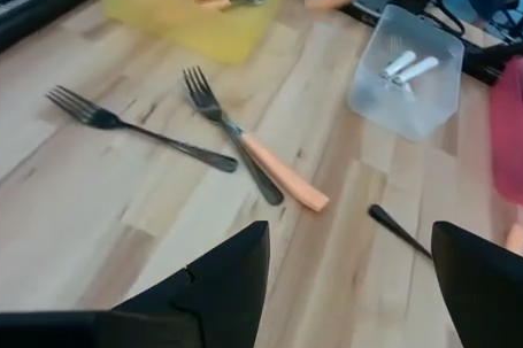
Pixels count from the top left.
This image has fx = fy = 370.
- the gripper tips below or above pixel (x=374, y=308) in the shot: above
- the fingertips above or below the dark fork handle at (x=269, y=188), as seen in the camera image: below
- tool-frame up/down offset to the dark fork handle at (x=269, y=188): down by 0.083 metres
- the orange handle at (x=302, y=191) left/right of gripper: left
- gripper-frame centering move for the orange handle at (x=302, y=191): left by 0.025 metres, down by 0.084 metres
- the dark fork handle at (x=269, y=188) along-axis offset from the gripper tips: 0.240 metres
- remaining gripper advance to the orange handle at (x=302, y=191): 0.238 metres
